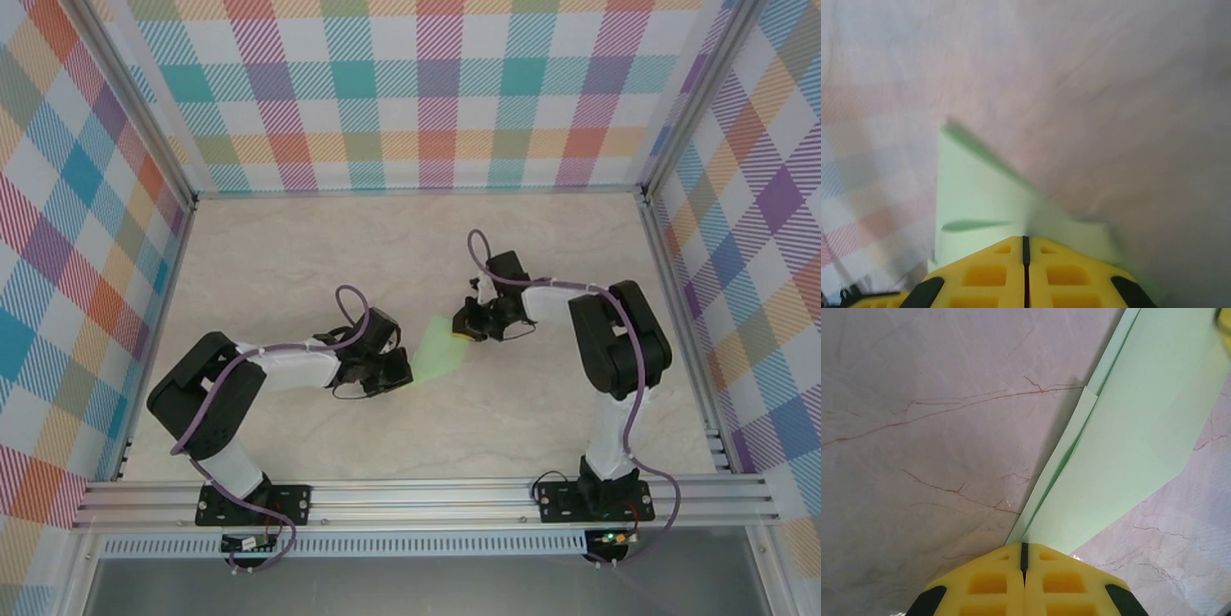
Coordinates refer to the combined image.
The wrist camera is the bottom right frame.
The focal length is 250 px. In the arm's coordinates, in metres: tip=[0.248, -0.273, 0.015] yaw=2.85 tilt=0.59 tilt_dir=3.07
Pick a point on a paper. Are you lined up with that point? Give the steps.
Paper: at (1141, 430)
Spot straight below the gripper: (1021, 555)
Error right in the image ~ 0.063 m
Error up in the image ~ 0.040 m
Image right, in the arm's axes = (cos(yaw), sin(yaw)) = (cos(2.85), sin(2.85)) = (-0.958, 0.287)
Image up, in the arm's axes = (-sin(yaw), cos(yaw)) = (-0.287, -0.958)
Move = error right * image right + error up * image up = 0.063 * (-0.958, 0.287) + 0.040 * (-0.287, -0.958) = (-0.072, -0.020) m
Target = tip + move = (0.248, -0.273) + (-0.072, -0.020) = (0.176, -0.293) m
Length of the move = sqrt((-0.072)**2 + (-0.020)**2) = 0.075 m
Lined up (within 0.02 m)? 0.075 >= 0.02, so no
